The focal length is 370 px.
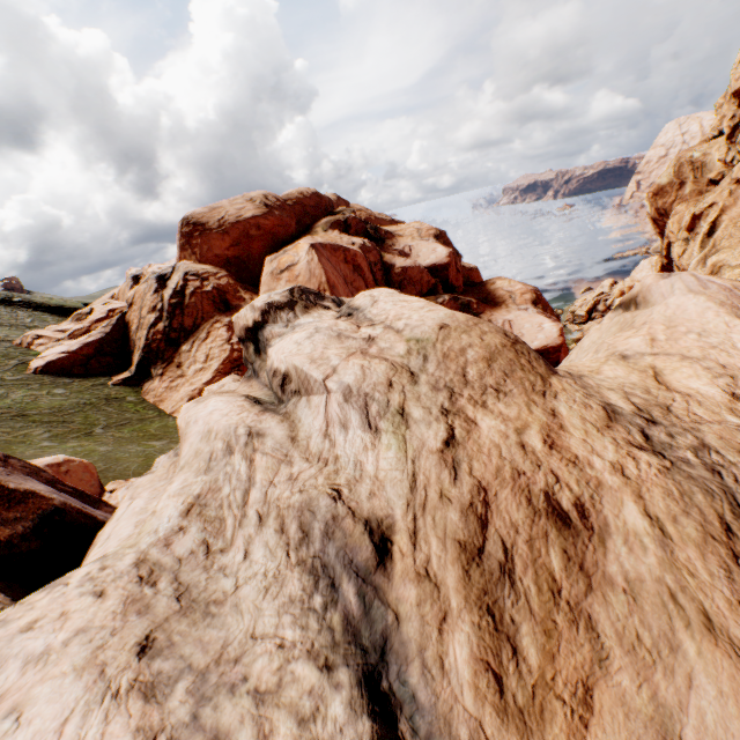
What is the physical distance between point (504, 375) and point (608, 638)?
1290mm

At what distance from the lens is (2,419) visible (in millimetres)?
24812

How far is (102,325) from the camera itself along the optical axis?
3778 centimetres

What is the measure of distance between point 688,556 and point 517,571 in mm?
665

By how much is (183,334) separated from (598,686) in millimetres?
38536

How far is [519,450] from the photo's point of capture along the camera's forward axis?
5.95 feet

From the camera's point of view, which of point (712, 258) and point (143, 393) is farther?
point (143, 393)

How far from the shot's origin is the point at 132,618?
1512 mm

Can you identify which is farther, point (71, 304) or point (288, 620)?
point (71, 304)

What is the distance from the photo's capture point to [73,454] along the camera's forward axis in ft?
71.5

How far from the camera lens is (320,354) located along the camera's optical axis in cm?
263

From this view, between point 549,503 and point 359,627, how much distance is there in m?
0.95

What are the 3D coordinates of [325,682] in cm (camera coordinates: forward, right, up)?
(139, -17, -117)

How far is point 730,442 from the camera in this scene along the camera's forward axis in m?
1.89

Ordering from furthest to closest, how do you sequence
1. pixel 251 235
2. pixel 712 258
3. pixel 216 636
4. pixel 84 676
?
pixel 251 235 > pixel 712 258 > pixel 216 636 > pixel 84 676

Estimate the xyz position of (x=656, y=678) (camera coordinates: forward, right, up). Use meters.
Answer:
(1.22, 0.95, -1.02)

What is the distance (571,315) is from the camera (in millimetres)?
66375

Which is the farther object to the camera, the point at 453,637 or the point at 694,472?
the point at 694,472

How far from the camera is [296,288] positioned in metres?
4.26

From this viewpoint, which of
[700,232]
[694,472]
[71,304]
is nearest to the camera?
[694,472]

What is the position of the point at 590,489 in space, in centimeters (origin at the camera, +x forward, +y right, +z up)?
(166, 99, -54)

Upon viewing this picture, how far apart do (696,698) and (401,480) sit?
123cm

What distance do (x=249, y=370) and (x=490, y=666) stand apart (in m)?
3.97
